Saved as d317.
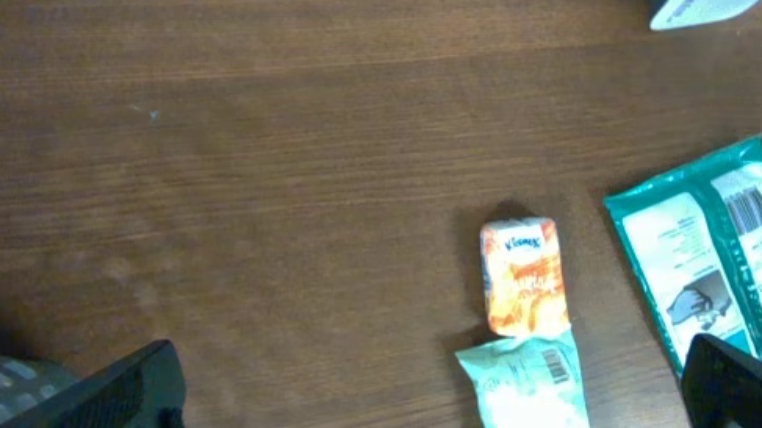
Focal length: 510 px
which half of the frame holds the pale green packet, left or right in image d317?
right
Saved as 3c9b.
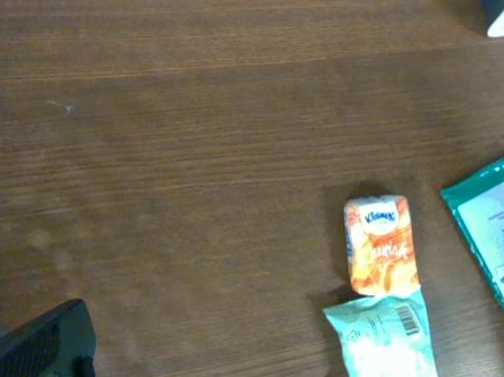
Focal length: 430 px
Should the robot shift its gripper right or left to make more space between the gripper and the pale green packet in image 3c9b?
left
